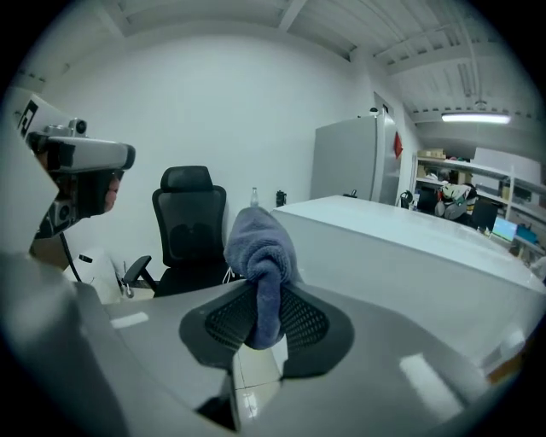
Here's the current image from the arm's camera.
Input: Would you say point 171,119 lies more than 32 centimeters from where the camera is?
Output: yes
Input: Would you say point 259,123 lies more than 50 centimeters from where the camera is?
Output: yes
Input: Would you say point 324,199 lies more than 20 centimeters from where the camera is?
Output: yes
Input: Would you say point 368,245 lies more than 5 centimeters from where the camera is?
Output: yes
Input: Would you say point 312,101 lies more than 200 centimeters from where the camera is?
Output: no
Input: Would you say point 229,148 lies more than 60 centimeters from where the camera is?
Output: yes
